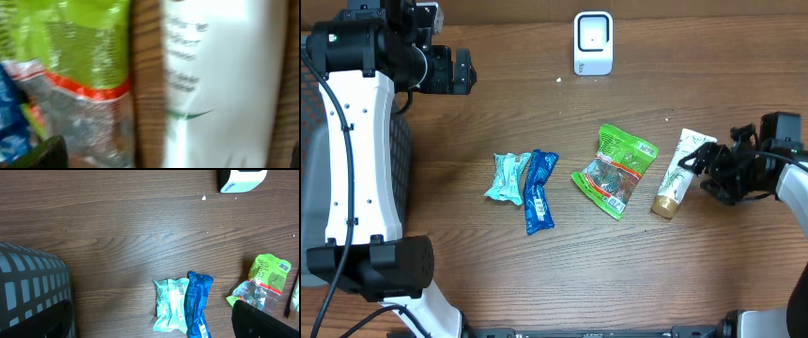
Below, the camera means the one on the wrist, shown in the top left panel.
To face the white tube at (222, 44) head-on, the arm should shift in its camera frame up.
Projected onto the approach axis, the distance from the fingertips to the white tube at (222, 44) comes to 30mm.
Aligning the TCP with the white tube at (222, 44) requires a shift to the right.
